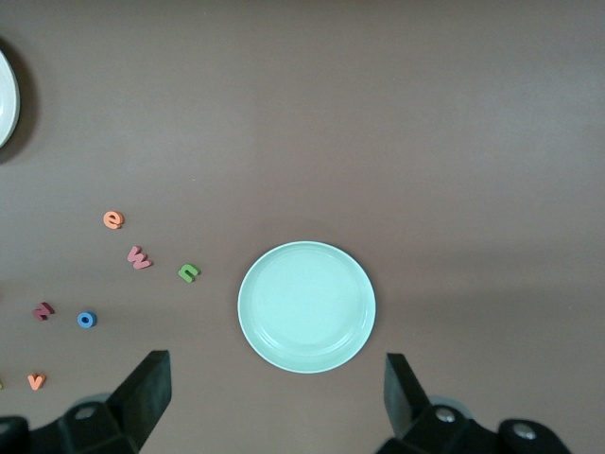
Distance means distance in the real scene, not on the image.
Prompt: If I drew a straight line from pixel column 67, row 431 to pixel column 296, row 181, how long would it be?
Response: 45.0 centimetres

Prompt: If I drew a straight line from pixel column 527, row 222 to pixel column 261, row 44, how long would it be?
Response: 45.3 centimetres

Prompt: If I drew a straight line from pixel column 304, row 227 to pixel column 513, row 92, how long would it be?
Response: 34.4 centimetres

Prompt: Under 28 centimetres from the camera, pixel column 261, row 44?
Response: No

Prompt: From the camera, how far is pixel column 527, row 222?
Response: 52.1 centimetres

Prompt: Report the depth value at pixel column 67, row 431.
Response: 9.9 centimetres

